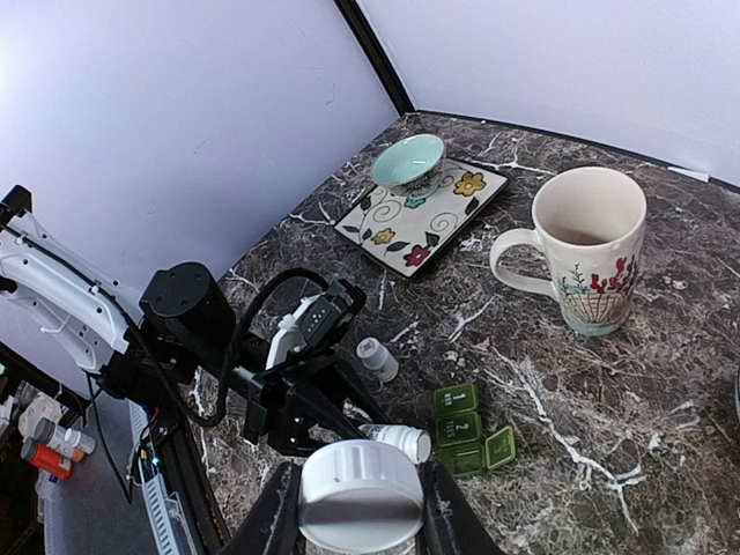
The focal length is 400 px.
1. If the cap at [361, 505] and the bottle at [414, 442] were slid sideways until both sat on one line of sight from the camera, which would block the view of the other, the bottle at [414, 442] or the cap at [361, 505]?
the cap
2. Moving the cap at [361, 505] and the bottle at [414, 442] only sideways so that one eclipses the other as seen from the camera, which gets eclipsed, the bottle at [414, 442] or the cap at [361, 505]?
the bottle
